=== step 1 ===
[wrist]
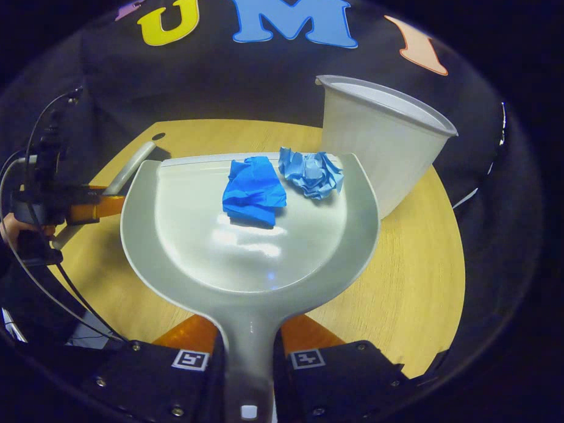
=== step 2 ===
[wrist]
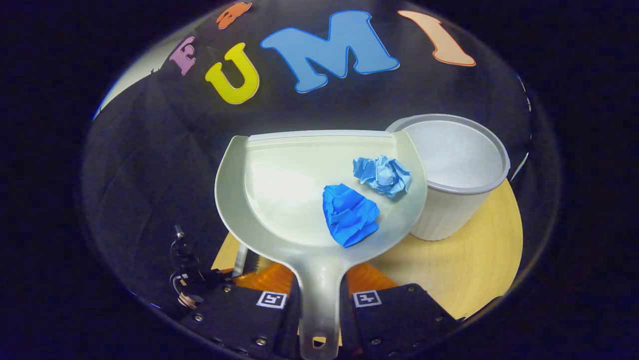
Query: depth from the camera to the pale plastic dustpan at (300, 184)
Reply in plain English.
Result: About 167 mm.
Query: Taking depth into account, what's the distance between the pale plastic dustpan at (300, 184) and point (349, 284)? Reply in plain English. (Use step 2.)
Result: approx 116 mm
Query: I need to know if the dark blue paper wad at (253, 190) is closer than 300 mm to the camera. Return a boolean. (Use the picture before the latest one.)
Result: true
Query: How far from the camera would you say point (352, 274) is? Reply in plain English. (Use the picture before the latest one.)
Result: I'd say 123 mm.
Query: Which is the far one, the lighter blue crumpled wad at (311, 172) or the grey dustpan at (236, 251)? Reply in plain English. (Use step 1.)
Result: the lighter blue crumpled wad
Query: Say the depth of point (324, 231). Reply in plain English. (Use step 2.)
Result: Estimated at 150 mm.
